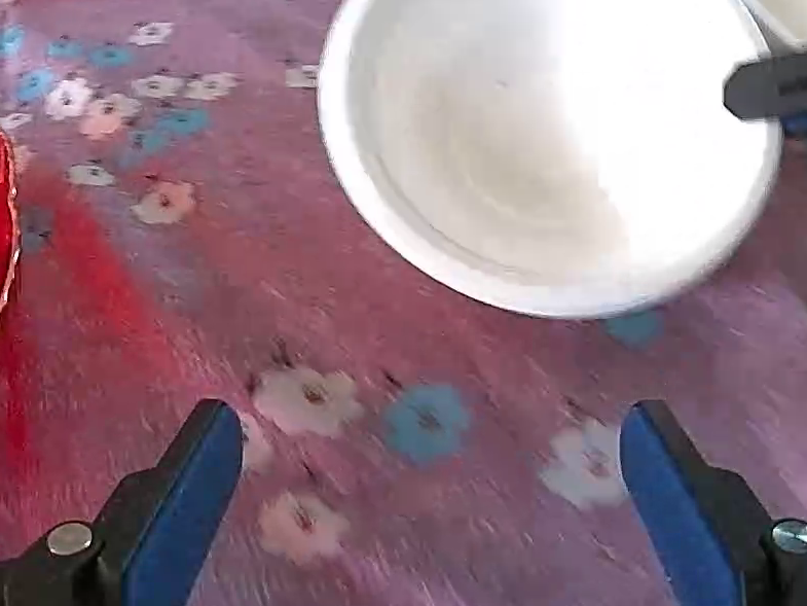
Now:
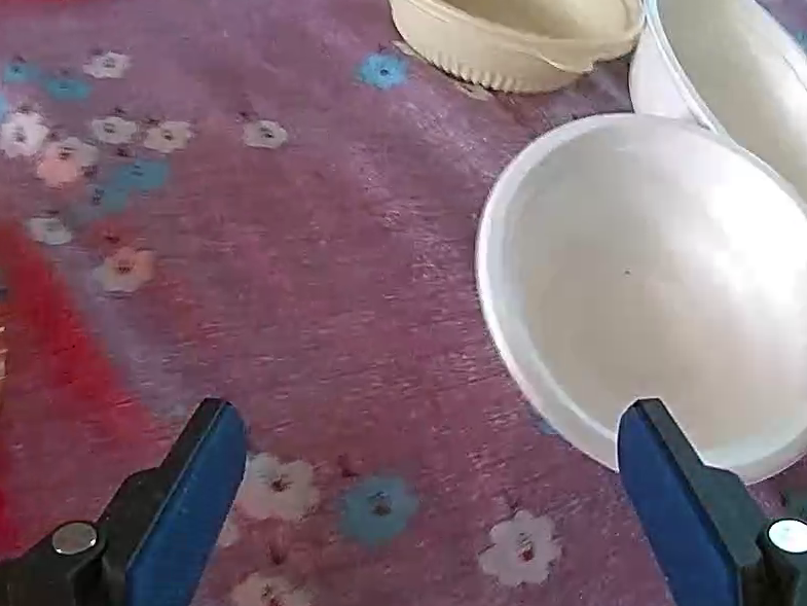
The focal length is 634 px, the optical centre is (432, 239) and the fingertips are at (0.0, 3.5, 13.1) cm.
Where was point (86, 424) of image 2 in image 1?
[117, 350]
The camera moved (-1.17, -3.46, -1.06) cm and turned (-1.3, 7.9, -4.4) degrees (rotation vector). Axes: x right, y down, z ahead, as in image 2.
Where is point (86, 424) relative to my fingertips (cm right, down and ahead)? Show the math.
Same point in image 1: (117, 350)
Lens distortion: too large to triangulate
Depth by eye ~ 16.0 cm
Right of the camera ~ -10.1 cm
Down from the camera ~ 5.4 cm
From the fingertips = (right, down, depth) - fingertips = (-10.1, 5.4, 16.0) - (0.0, 3.5, 13.1) = (-10.1, 1.9, 2.9) cm
Is that point where the fingertips would close? no
